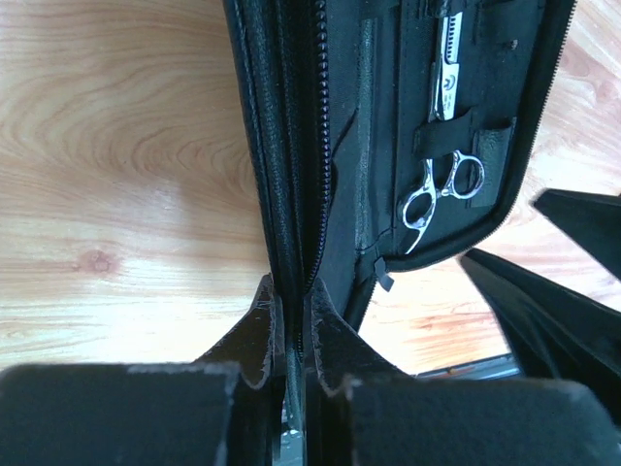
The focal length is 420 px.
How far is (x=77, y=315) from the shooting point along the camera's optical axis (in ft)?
0.559

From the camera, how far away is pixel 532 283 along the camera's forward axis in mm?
167

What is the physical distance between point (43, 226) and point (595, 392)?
8.24 inches

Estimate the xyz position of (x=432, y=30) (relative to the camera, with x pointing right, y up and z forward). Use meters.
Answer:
(0.051, 0.084, 0.176)

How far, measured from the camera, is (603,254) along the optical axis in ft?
0.651

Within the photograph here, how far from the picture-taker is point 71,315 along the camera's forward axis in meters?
0.169

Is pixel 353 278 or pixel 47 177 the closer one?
pixel 47 177

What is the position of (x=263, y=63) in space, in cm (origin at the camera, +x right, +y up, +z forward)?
(-1.1, 4.1, 10.1)

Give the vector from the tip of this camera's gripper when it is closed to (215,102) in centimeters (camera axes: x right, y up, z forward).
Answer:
(-2.9, 6.7, 0.6)

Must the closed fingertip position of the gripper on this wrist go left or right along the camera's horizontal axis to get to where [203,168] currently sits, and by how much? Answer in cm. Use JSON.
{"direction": "left", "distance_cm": 3.7}

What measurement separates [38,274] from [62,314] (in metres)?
0.022

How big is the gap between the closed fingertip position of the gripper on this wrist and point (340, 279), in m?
0.063

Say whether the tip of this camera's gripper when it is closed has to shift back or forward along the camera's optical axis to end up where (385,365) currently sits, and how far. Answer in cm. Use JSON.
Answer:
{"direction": "back", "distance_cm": 7.2}

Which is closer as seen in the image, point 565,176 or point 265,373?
point 265,373

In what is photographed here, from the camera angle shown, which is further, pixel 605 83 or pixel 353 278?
pixel 605 83

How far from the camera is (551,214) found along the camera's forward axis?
0.209m

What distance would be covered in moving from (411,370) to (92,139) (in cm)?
32.1

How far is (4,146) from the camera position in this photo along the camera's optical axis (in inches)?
4.99

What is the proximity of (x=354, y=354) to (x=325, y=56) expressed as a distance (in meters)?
0.076

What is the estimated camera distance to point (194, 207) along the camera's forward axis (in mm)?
173

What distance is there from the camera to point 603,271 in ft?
1.634

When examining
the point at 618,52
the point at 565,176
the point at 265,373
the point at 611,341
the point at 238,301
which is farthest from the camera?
the point at 565,176

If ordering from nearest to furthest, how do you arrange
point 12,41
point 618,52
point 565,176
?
point 12,41 → point 618,52 → point 565,176

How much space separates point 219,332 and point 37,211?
0.109 meters

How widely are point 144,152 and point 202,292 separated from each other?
7.6cm

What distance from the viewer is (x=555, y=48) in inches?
8.10

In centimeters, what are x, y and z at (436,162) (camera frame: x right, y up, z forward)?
(6.5, 3.6, 21.9)
